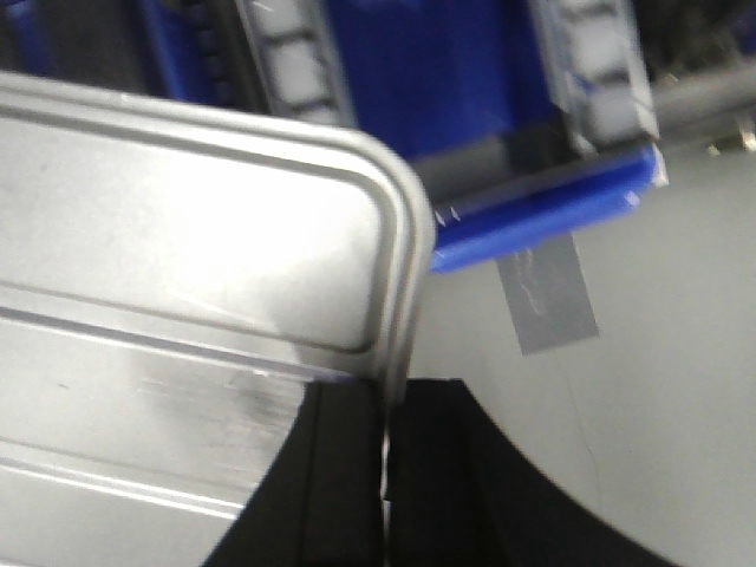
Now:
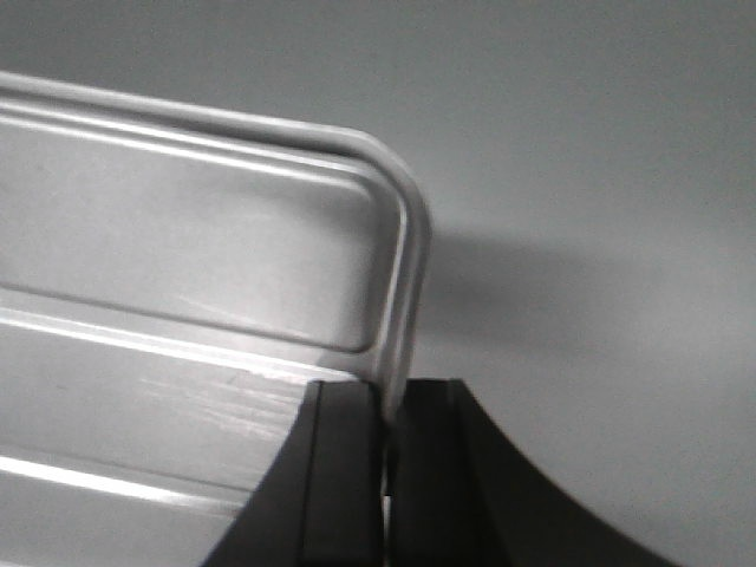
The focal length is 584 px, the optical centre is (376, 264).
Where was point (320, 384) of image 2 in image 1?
[320, 385]
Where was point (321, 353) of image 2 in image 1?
[320, 353]
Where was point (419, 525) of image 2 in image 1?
on the gripper
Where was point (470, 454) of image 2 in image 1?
on the gripper
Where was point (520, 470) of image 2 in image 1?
on the gripper
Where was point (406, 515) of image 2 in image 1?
on the gripper
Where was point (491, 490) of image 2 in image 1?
on the gripper
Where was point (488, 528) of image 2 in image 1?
on the gripper
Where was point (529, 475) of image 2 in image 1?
on the gripper
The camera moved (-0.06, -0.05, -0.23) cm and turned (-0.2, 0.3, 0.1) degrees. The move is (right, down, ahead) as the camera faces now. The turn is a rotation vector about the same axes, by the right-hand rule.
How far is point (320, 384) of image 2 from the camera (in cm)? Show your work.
Same point in image 1: (320, 385)
Lens distortion: small
Without the rotation = (320, 385) rotated by (0.2, -0.3, -0.1) degrees = (317, 383)
Shift in x = 317 - 320 = -3 px, too small to triangulate
Estimated depth ~ 11.1 cm
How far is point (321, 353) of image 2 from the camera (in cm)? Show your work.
Same point in image 1: (320, 353)
Lens distortion: small
Without the rotation = (320, 353) rotated by (0.2, -0.3, -0.1) degrees = (317, 351)
Shift in x = 317 - 321 = -4 px, too small to triangulate
Estimated depth ~ 15.2 cm
